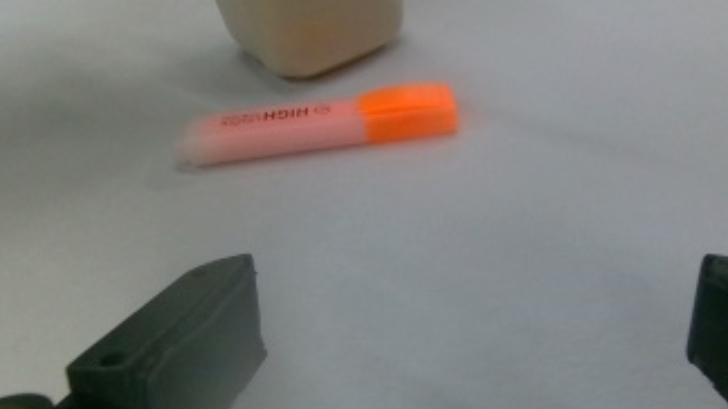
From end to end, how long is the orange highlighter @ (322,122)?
Approximately 115 millimeters.
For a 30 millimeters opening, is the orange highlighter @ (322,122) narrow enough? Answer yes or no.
Yes.
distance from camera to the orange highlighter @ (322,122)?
Approximately 202 millimeters.
